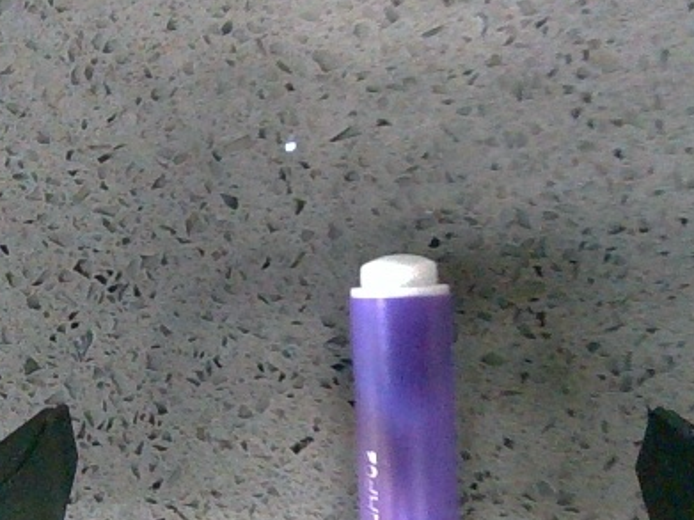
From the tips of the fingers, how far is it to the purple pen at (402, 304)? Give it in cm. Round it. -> Straight-line range from the fingertips to the purple pen at (402, 304): 2 cm.
